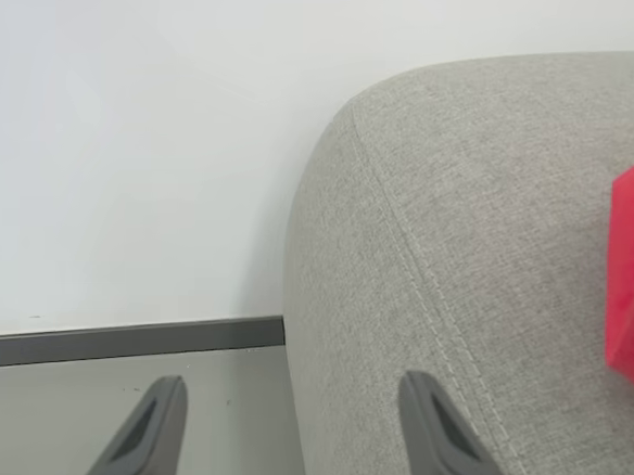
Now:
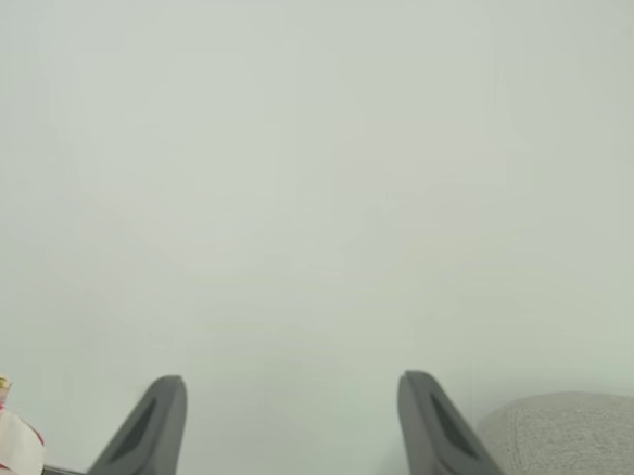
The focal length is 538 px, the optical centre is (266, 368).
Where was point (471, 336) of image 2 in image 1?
[303, 39]
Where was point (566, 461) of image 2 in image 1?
[407, 114]
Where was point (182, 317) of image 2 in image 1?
out of view
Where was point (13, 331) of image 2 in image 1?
out of view
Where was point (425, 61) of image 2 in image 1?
out of view
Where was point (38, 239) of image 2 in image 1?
out of view
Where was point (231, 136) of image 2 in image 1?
out of view
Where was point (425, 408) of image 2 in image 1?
on the gripper
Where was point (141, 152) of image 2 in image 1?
out of view
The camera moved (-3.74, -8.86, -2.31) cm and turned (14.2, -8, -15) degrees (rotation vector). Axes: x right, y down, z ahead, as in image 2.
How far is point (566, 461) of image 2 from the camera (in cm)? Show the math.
Same point in image 1: (407, 114)
Lens distortion: small
Without the rotation = (407, 114) rotated by (-14.2, 8, 15) degrees = (521, 305)
Disparity in y = 305 - 461 = -156 px
Pixels from centre = 305 - 368 = -63 px
Depth = (focal length * move down - pixels from centre * move ahead) / disparity = (538 * (-8.86) - (-63) * (-2.31)) / (-156) = (-4766.68 - 145.53) / (-156) = -4912.21 / (-156) = 31.5 cm
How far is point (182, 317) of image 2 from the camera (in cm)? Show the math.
Same point in image 1: out of view, so can't triangulate
Depth ≈ 48.3 cm
